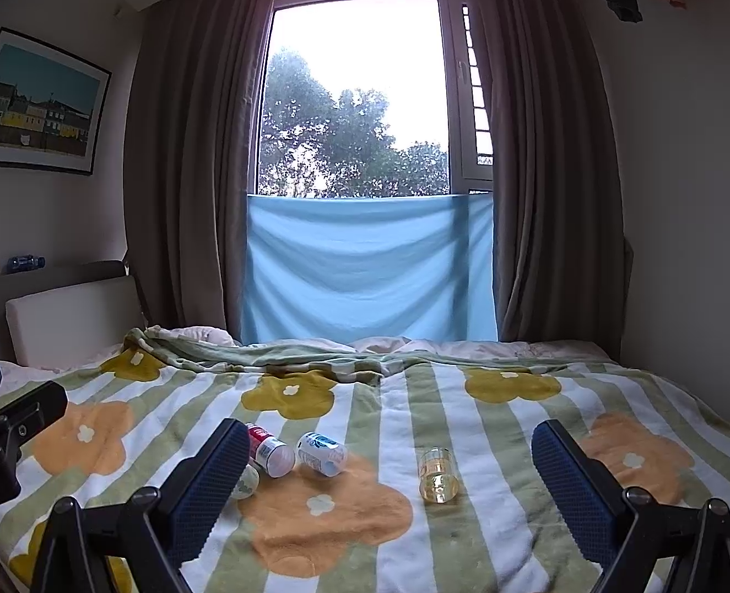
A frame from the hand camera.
Prompt: Need to know how much deeper the surface at (301,182) is than the flowered blanket at (442,557). Use centimetres.
Response: 108 centimetres

Prompt: Need to know how much deeper the surface at (546,543) is than the surface at (197,488). Use centimetres.
Response: 24 centimetres

Prompt: Need to know how much deeper the surface at (130,451) is than the surface at (219,522). Use centimetres.
Response: 14 centimetres

Prompt: Need to know how much deeper the surface at (367,289) is than the surface at (529,348). Use centimetres.
Response: 30 centimetres

